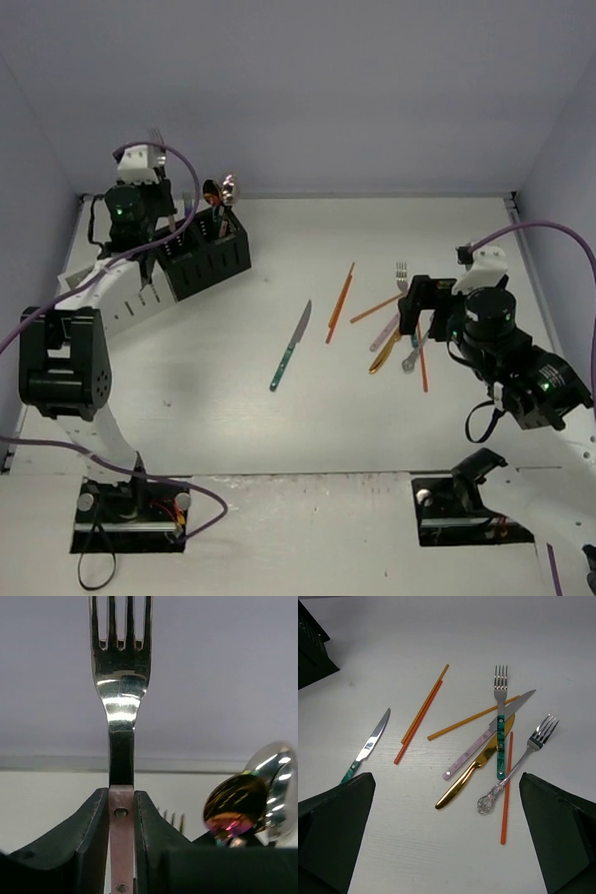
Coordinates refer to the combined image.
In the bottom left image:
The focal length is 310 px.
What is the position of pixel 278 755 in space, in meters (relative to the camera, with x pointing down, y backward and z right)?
(0.008, -0.232, 0.094)

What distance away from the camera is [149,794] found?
1.368ft

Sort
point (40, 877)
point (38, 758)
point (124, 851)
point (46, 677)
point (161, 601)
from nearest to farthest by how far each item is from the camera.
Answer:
point (40, 877) < point (124, 851) < point (161, 601) < point (46, 677) < point (38, 758)

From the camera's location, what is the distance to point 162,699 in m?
0.39

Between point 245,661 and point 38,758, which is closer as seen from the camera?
point 245,661

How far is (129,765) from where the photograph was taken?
13.2cm

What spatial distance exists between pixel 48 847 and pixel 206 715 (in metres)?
0.35

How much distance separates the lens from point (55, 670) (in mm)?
341

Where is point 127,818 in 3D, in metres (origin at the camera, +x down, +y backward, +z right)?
(0.032, -0.132, -0.009)

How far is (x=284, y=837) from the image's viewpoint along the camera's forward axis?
23.3 centimetres

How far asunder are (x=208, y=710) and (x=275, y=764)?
18.6 centimetres

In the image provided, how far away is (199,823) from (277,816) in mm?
186

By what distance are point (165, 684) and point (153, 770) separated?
13.4 centimetres

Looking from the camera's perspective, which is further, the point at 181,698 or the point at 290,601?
the point at 181,698

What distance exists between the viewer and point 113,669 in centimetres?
13.1

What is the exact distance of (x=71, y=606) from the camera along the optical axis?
29.0 centimetres

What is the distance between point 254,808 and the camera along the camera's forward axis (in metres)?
0.20

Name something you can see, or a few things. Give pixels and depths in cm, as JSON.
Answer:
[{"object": "pink-handled fork", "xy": [121, 685], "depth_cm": 13.0}]
